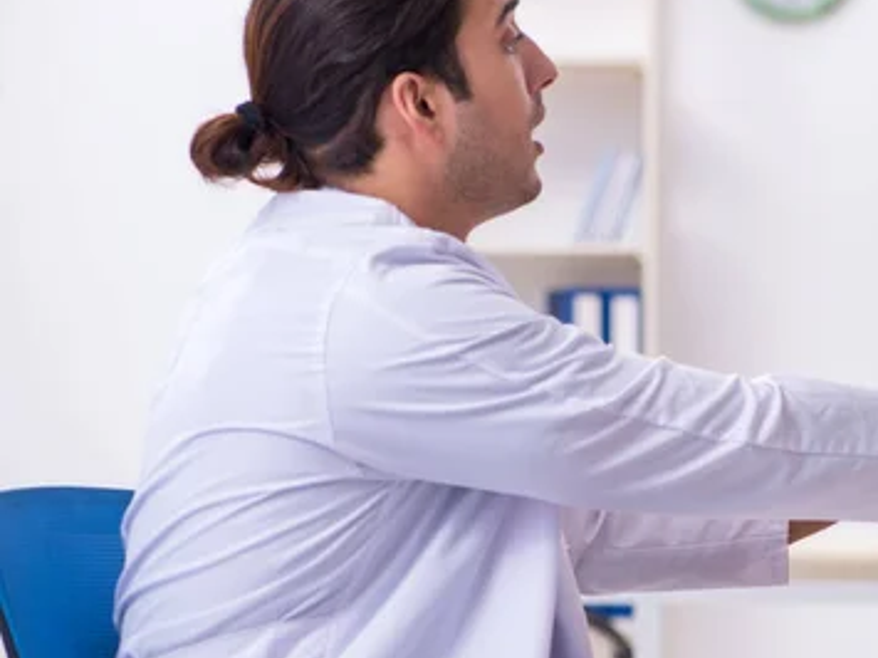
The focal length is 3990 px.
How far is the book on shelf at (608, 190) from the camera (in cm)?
779.5
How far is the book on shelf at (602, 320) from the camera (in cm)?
774.6
